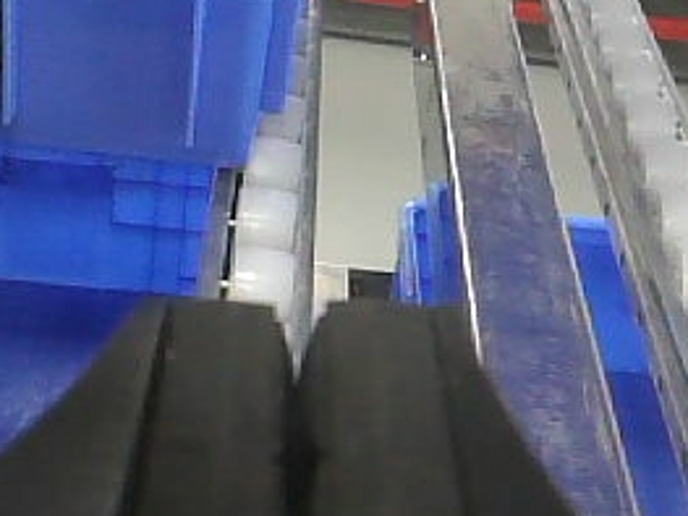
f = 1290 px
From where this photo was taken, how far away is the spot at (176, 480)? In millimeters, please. 94 mm.
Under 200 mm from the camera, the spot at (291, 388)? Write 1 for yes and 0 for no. 1
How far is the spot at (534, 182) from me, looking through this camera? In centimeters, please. 46.4 cm.
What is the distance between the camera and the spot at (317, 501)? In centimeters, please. 9.1 cm.
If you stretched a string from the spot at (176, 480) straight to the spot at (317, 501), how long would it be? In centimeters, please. 1.0 cm.
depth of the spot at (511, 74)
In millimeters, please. 536 mm.
